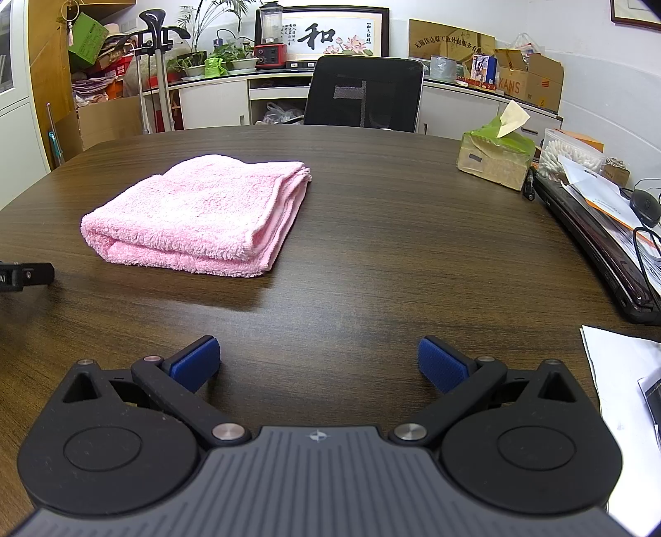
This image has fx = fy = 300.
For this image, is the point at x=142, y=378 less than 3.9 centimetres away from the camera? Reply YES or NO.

NO

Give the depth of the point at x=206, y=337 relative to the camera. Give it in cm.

Approximately 12.4 centimetres.

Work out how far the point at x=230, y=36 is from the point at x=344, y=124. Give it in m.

1.271 metres or so.

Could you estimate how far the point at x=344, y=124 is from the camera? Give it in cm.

The point at x=344, y=124 sits about 105.9 centimetres away.

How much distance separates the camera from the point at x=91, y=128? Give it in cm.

Looks like 113.0 centimetres.

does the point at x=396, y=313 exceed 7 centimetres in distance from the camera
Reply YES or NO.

YES

